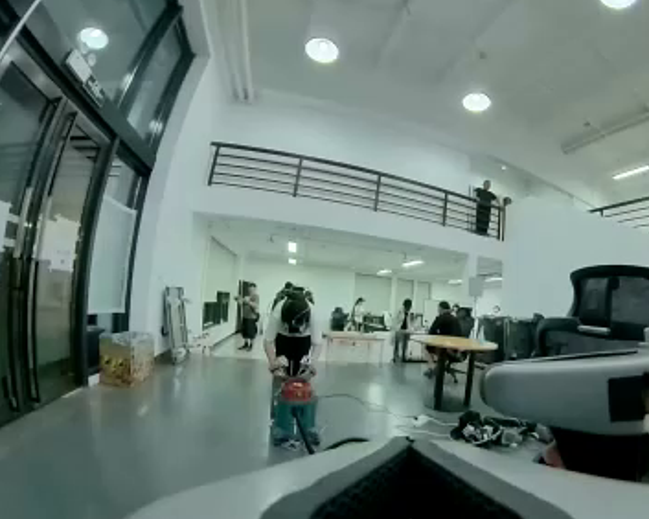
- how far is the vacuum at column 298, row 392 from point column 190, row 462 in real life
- Approximately 90cm.
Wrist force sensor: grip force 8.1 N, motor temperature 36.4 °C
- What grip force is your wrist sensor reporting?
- My wrist sensor is reporting a grip force of 8.1 N.
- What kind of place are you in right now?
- A large indoor office or workshop space
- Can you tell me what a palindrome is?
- A palindrome is a word or phrase that reads the same forwards and backwards, such as 'level'.
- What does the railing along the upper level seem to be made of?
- Dark painted metal
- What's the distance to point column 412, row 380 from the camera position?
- It's roughly 384cm from the lens.
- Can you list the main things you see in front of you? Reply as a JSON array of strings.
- ["people", "office chair", "round-edged table", "balcony railing", "glass doors", "box", "ceiling lights", "red and teal machine"]
